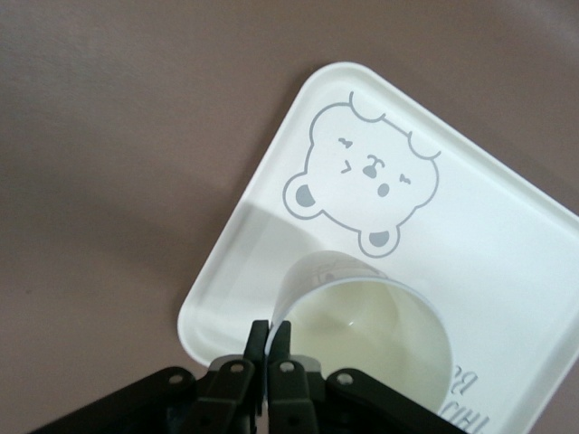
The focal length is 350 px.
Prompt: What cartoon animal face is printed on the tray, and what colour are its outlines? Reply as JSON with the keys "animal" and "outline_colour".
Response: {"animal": "bear", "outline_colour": "grey"}

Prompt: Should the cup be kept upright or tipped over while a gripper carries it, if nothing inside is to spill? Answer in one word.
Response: Upright

Prompt: Less than 42 cm between the lens and point (57, 252)? True or false?
Response: true

Prompt: how far away is point (464, 190) from the tray at (507, 225)
Response: It's about 4.6 cm.

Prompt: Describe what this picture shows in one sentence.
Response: A black gripper is at the rim of a white cup on a white tray with a cartoon face printed on it, set on a plain brownish surface.

Prompt: What's the z-distance of point (358, 202) from the camera?
Response: It's 24.0 cm away.

Prompt: Could you estimate how far the tray at (507, 225) is from the camera?
Response: 26.1 cm.

